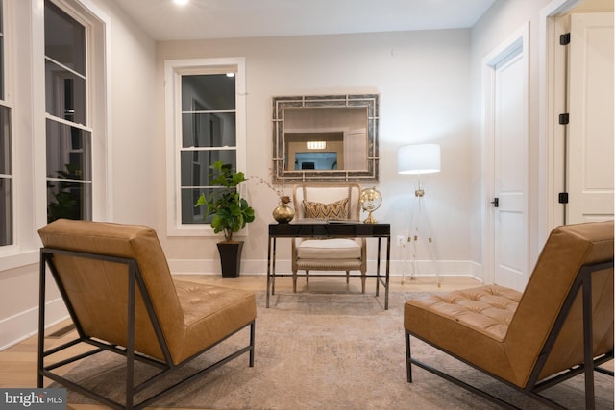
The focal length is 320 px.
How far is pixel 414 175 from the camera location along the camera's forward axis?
3.81m

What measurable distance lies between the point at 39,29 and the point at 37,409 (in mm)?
2462

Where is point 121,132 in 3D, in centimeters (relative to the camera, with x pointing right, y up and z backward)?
(-191, 75, -328)

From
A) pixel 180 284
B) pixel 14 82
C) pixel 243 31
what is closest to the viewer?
pixel 180 284

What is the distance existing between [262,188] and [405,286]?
198 cm

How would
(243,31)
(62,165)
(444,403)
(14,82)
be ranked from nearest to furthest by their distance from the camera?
(444,403), (14,82), (62,165), (243,31)

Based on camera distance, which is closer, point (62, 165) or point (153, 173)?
point (62, 165)

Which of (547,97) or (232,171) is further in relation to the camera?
(232,171)

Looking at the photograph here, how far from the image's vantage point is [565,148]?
8.01ft

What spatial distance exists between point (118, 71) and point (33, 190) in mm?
1599

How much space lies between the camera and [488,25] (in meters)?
3.36

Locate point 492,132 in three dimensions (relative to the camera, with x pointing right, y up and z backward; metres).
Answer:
(1.97, 0.77, -3.40)

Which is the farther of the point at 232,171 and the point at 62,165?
the point at 232,171

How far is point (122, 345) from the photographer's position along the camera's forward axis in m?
1.37

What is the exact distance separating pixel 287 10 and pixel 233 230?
8.04 feet

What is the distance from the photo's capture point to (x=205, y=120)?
408 cm

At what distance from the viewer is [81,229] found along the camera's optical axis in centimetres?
128

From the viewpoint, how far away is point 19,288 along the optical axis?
2.12 meters

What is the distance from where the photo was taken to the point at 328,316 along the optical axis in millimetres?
2514

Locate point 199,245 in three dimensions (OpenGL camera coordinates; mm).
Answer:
(-1340, -500, -3957)

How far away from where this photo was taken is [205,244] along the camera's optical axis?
3957 mm

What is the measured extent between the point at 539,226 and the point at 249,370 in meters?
2.44

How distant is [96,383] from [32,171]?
1.57 metres
